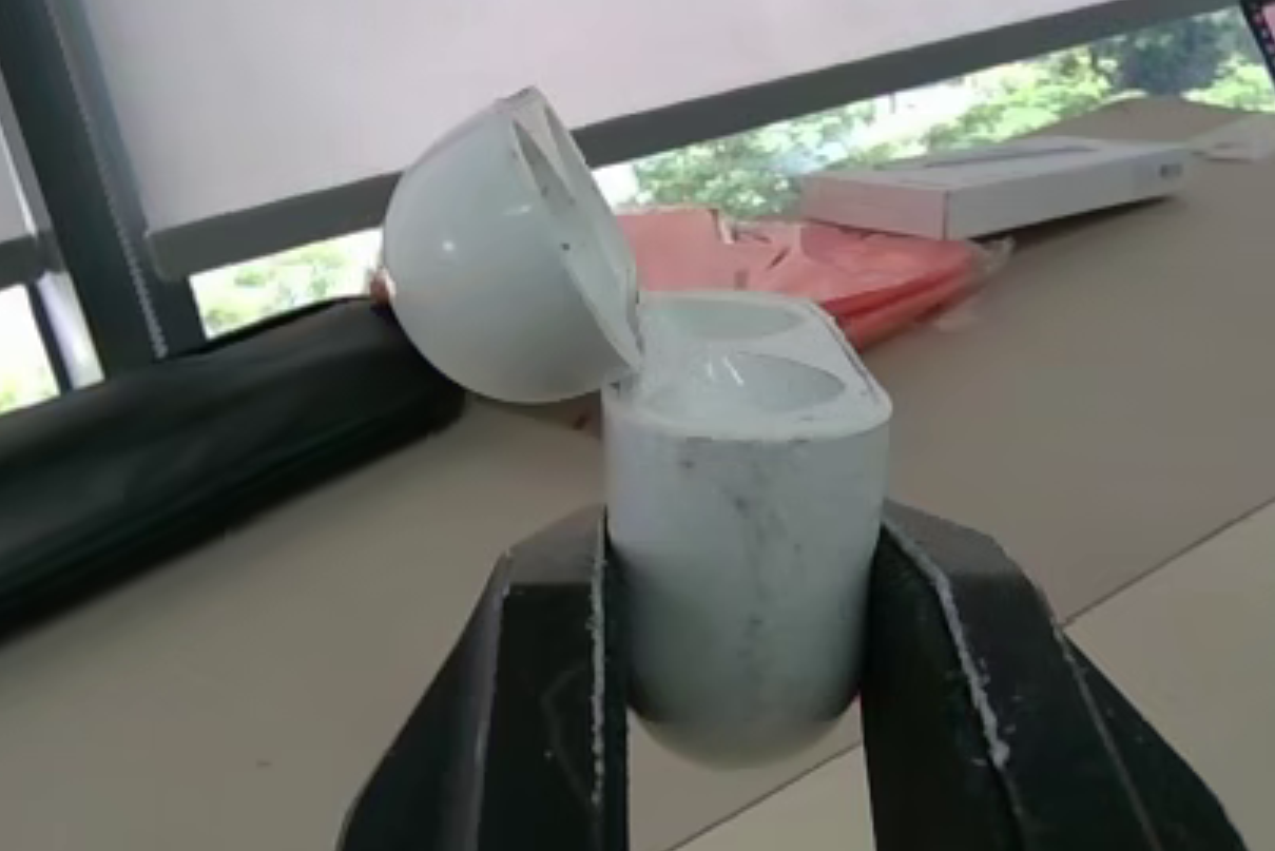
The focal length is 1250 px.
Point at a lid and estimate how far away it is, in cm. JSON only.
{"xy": [504, 248], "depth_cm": 8.0}
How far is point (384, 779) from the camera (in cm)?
6.8
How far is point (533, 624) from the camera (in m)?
0.077
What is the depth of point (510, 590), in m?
0.081
